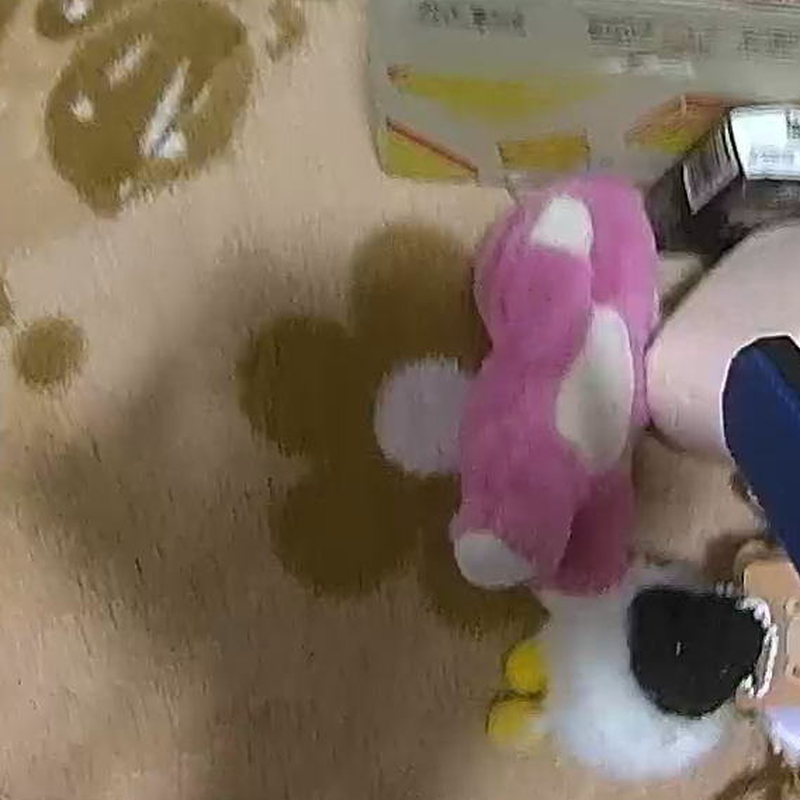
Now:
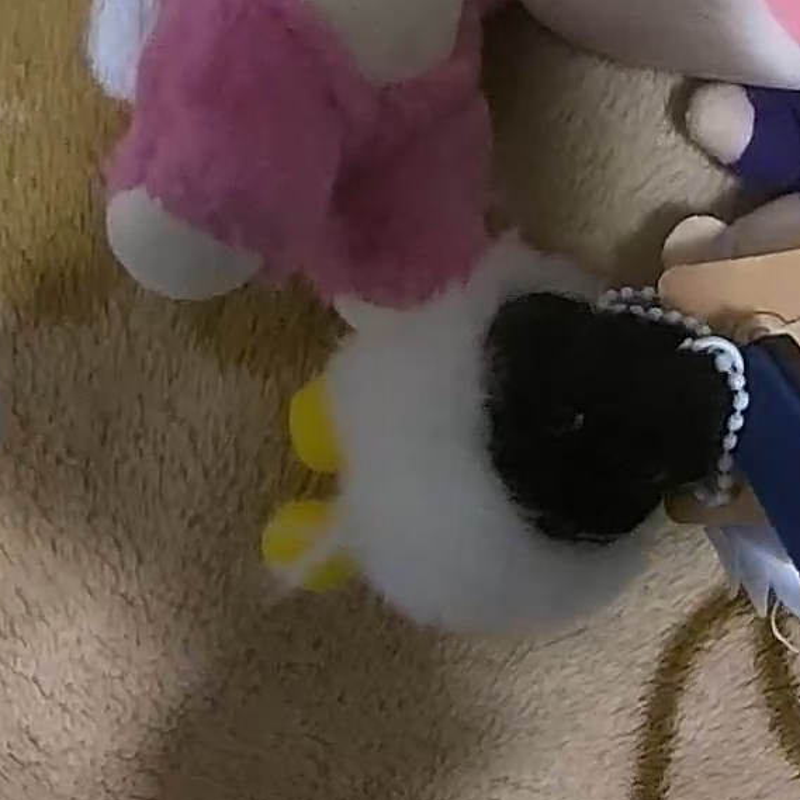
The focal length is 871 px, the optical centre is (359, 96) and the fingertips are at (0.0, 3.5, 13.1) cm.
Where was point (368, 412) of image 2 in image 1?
[565, 652]
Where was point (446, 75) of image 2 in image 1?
[618, 469]
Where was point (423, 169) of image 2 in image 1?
[604, 521]
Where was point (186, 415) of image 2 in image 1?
[424, 657]
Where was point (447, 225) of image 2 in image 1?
[614, 550]
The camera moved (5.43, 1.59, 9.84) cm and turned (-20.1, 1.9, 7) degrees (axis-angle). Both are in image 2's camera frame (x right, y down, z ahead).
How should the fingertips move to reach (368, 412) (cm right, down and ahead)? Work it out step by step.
Same point in image 1: (565, 652)
Lens distortion: too large to triangulate
Estimated depth ~ 11.0 cm
Right of the camera ~ 0.1 cm
Down from the camera ~ 4.2 cm
Offset = (right, down, depth) - fingertips = (0.1, 4.2, 11.0) - (0.0, 3.5, 13.1) = (0.1, 0.7, -2.1) cm
Would closing now pinch that exact spot? yes
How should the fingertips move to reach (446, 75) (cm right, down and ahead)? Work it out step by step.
Same point in image 1: (618, 469)
Lens distortion: too large to triangulate
Estimated depth ~ 12.1 cm
Right of the camera = (x - centre x) * depth / focal length = (446 - 359) * 12.1 / 871 = 1.2 cm
Down from the camera = (y - centre y) * depth / focal length = (75 - 96) * 12.1 / 871 = -0.3 cm
Offset = (right, down, depth) - fingertips = (1.2, -0.3, 12.1) - (0.0, 3.5, 13.1) = (1.2, -3.8, -1.0) cm
Would closing now pinch that exact spot? no
